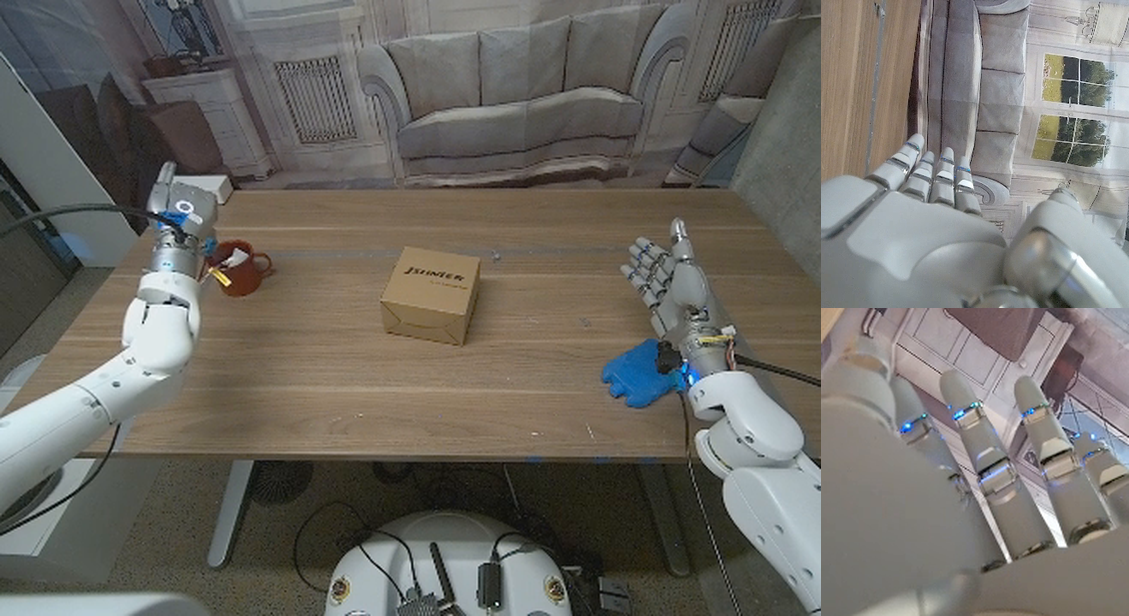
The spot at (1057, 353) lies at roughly nineteen inches from the camera.
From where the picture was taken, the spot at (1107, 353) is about twenty inches away.
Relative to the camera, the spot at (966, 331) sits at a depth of nineteen inches.
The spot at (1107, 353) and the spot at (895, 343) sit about thirteen inches from each other.
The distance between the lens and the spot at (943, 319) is nineteen inches.
